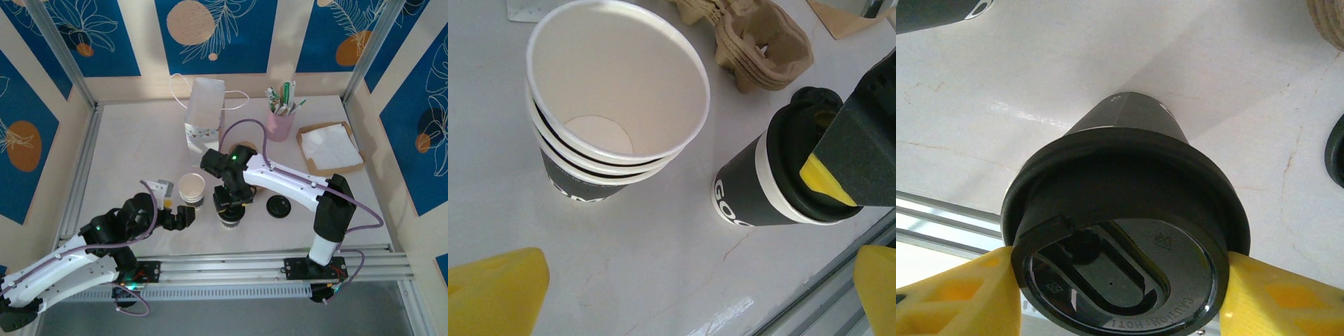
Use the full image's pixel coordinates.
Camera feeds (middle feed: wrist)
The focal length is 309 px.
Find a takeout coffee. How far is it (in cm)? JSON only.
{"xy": [746, 187], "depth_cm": 24.1}
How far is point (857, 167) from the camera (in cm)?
14.3
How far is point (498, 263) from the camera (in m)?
0.080
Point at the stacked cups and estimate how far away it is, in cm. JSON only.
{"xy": [612, 93], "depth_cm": 22.0}
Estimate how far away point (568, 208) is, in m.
0.245
